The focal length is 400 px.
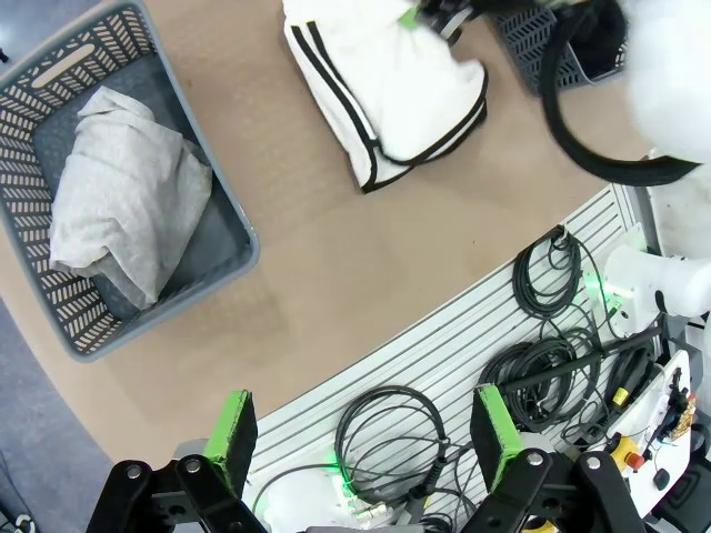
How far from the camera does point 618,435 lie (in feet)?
2.494

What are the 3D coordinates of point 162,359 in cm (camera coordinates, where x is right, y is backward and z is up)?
(-24.1, -45.5, -11.5)

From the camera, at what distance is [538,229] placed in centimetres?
55.6

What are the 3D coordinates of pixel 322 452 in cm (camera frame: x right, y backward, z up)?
(-5.8, -66.8, -33.2)

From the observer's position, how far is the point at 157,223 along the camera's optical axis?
14.24 inches

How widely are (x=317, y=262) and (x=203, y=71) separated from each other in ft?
0.909

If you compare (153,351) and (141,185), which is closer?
(141,185)

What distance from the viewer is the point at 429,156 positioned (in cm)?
46.8

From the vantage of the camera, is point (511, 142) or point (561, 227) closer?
point (511, 142)

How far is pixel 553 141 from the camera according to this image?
1.787ft

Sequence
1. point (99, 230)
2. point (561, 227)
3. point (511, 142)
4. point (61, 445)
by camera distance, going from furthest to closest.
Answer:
point (61, 445)
point (561, 227)
point (511, 142)
point (99, 230)

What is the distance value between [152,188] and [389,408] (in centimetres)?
53.5

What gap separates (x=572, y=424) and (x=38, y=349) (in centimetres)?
105.9

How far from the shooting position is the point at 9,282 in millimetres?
390

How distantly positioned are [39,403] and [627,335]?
196.2 centimetres

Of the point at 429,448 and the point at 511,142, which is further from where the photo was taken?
the point at 429,448

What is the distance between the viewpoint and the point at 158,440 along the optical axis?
18.26 inches

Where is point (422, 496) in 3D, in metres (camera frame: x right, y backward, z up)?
(0.121, -0.631, -0.410)

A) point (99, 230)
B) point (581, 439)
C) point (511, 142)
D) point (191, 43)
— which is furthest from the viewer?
point (581, 439)

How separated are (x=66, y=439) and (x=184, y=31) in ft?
5.203

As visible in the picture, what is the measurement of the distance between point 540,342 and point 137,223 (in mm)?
715

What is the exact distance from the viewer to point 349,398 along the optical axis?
67.1 centimetres

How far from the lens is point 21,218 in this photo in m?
0.310
